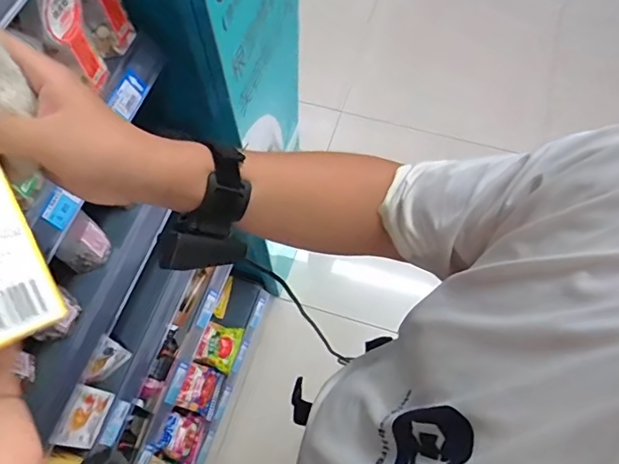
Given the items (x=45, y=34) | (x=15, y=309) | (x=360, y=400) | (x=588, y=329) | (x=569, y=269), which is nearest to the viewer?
(x=588, y=329)

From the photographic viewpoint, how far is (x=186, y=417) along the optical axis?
1.373 metres

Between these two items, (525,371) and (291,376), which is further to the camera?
(291,376)

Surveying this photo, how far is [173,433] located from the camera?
1342 millimetres

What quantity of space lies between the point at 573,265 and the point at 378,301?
1348 millimetres

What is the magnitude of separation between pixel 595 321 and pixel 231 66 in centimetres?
67.0

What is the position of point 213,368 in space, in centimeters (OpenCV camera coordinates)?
(-27.0, 38.5, 142.5)

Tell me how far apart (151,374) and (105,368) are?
190 mm

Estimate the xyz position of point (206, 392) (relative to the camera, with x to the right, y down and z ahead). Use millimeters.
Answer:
(-283, 440, 1389)

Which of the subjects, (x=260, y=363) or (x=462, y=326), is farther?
(x=260, y=363)

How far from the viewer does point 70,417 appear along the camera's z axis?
2.746 ft

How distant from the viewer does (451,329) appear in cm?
31.5

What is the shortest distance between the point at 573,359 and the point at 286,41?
894mm

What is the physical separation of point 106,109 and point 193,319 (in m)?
0.932

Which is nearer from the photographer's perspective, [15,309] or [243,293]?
[15,309]

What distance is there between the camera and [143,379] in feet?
3.563

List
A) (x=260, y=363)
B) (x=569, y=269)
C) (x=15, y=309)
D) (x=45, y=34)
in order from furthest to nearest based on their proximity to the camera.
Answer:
(x=260, y=363) → (x=45, y=34) → (x=15, y=309) → (x=569, y=269)

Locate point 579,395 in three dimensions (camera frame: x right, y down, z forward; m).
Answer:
(0.115, 0.070, 0.216)

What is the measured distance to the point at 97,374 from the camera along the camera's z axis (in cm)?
91.8

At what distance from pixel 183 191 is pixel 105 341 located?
623 millimetres

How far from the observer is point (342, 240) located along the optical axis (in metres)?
0.461

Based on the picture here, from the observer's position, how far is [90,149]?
12.70 inches

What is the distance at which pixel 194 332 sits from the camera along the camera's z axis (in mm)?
1232
